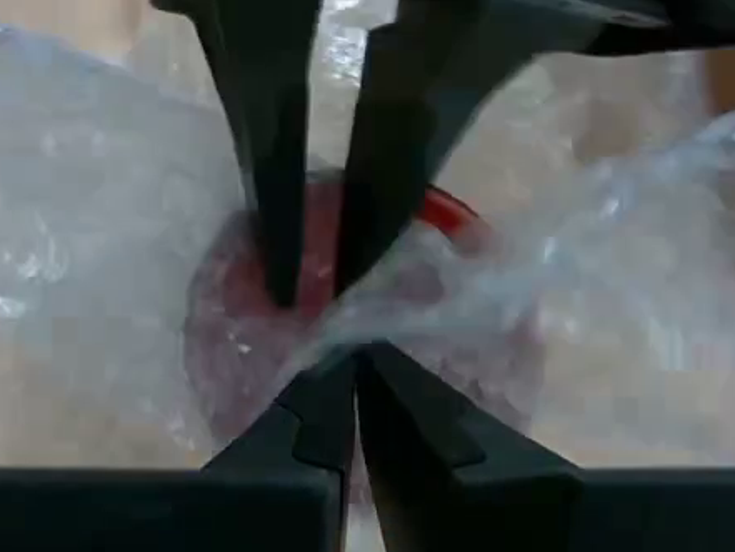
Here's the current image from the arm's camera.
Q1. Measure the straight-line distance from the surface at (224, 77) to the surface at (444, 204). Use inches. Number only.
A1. 2.4

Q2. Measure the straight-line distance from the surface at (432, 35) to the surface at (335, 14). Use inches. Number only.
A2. 7.3

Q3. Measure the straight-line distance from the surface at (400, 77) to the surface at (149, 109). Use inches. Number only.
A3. 6.4

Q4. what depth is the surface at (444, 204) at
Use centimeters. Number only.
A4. 13.1

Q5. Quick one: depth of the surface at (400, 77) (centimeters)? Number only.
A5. 10.8

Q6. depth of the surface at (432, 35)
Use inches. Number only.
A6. 4.0

